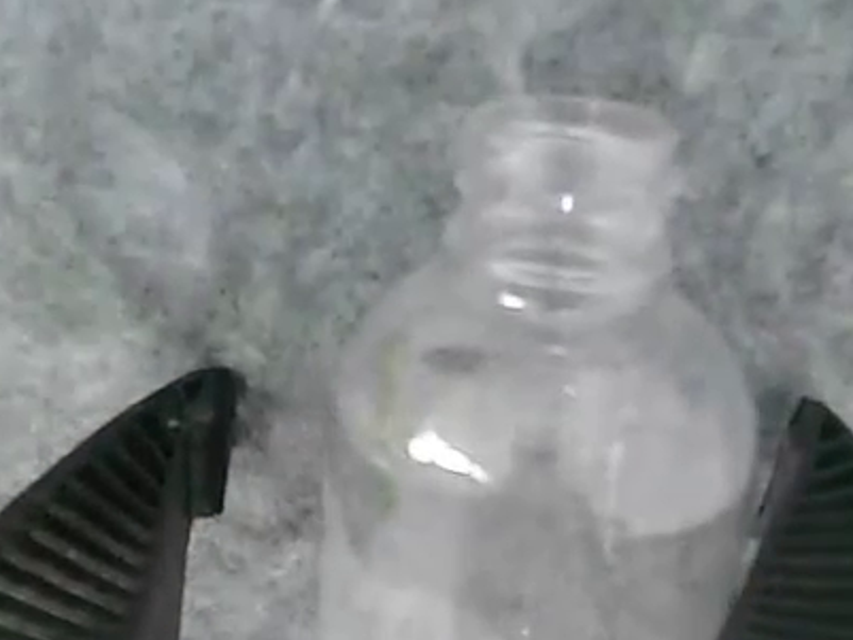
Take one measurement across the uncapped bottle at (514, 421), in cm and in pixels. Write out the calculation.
Real size ≈ 4.9 cm
Endpoints: (330, 415), (759, 431)
Size in the image = √((759 - 330)² + (431 - 415)²) = 429 px
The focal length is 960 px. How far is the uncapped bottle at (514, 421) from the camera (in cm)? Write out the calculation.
Distance from the camera = focal length · real size / size in the image = 960 · 4.9 / 429 = 11.0 cm
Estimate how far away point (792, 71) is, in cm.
10.0
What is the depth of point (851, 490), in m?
0.099
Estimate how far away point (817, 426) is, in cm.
11.3
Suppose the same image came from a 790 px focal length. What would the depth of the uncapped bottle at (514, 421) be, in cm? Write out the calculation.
Distance from the camera = focal length · real size / size in the image = 790 · 4.9 / 429 = 9.0 cm
